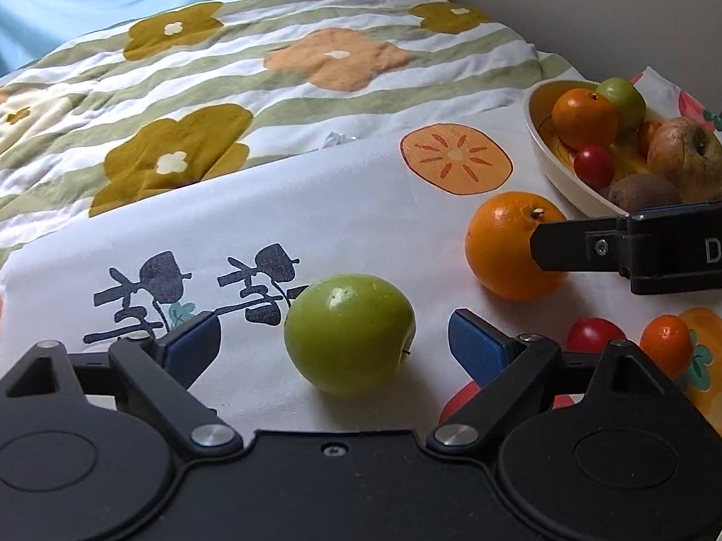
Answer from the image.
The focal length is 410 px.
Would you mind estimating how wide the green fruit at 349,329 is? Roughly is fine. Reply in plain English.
I'd estimate 5 cm.
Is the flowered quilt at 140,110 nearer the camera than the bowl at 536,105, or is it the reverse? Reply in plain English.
I'd say the bowl.
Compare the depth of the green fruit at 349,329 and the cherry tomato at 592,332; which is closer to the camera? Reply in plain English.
The green fruit is closest.
